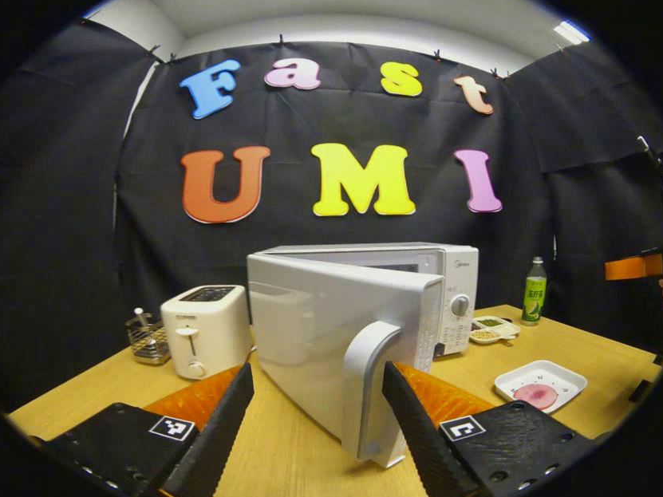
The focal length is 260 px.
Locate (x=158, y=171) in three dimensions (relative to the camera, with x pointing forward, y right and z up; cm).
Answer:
(69.9, -59.4, 31.2)

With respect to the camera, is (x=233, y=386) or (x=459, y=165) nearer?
(x=233, y=386)

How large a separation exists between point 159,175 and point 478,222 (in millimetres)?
1163

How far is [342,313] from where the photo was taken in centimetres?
19.8

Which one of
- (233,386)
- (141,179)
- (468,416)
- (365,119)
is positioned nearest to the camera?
(468,416)

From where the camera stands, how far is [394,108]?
843mm

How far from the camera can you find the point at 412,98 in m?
0.849

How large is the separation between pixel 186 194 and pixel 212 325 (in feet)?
1.939

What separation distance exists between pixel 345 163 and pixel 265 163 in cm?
26.6

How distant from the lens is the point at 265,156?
0.779 meters

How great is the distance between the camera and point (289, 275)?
0.268 metres

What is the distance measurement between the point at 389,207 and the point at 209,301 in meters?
0.652

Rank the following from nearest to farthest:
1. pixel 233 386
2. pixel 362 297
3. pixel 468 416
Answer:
pixel 468 416 → pixel 233 386 → pixel 362 297

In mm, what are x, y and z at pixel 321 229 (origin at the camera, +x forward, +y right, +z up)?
(800, -32, 69)

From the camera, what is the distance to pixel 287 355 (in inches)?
11.31

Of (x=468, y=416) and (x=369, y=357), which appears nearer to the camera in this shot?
(x=468, y=416)

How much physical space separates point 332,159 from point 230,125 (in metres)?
0.399

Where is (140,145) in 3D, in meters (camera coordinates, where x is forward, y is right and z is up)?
(0.676, -0.699, 0.444)

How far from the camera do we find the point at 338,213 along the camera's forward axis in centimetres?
80.9

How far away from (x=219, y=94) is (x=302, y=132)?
40.7 cm

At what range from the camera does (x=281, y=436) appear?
230 mm

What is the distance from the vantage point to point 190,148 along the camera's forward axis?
0.733 m

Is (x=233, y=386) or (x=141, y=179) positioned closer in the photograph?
(x=233, y=386)
